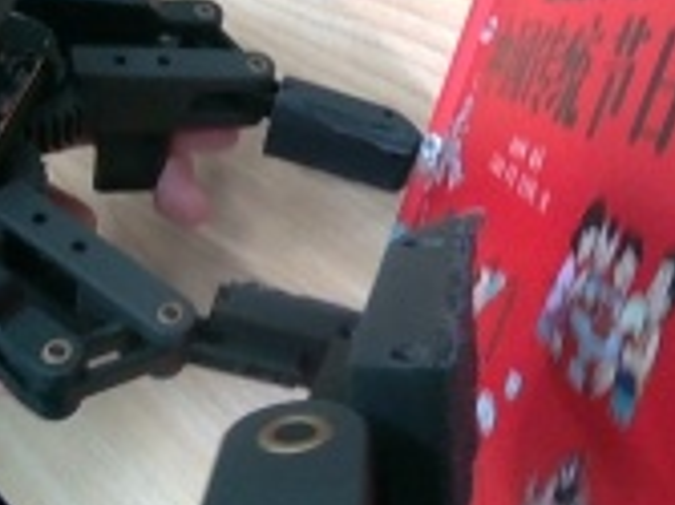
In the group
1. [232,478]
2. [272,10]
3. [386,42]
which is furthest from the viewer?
[272,10]

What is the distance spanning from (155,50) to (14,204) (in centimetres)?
5.7

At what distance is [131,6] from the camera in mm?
234

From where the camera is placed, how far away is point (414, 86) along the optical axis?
252 millimetres

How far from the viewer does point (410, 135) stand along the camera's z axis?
23.7 cm

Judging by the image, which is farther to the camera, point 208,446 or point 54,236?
point 208,446

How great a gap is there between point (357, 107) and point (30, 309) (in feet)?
0.315

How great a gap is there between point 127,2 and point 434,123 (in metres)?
0.082

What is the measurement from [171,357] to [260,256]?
9.8 centimetres

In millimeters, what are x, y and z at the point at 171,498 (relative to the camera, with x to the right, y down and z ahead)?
(-53, 82, 313)

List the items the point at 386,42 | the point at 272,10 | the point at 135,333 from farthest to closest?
the point at 272,10 > the point at 386,42 > the point at 135,333

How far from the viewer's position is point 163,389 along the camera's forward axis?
31.6 cm

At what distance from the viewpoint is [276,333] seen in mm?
195

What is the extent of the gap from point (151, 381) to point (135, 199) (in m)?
0.064

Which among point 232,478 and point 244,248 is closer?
point 232,478

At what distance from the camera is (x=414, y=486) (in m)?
0.076

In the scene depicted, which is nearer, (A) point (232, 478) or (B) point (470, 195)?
(A) point (232, 478)

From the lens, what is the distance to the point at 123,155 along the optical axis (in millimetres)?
250

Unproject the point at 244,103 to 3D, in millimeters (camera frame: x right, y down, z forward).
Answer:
(-23, -40, 243)

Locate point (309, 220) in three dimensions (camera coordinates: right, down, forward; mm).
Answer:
(-7, -10, 276)

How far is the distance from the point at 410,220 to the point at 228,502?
17.6 cm

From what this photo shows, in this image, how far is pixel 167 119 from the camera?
0.776 ft

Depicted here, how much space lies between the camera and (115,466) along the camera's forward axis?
331 mm
